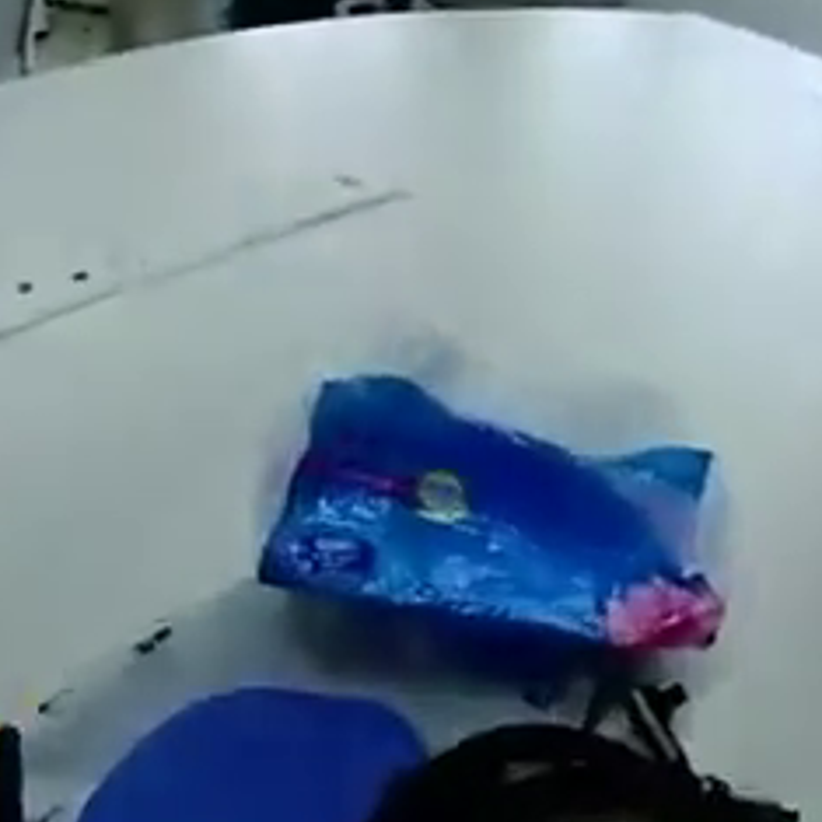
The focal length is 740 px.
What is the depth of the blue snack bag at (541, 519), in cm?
22.7
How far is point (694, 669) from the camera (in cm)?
22.2
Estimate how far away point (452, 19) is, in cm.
110.2
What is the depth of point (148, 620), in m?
0.22
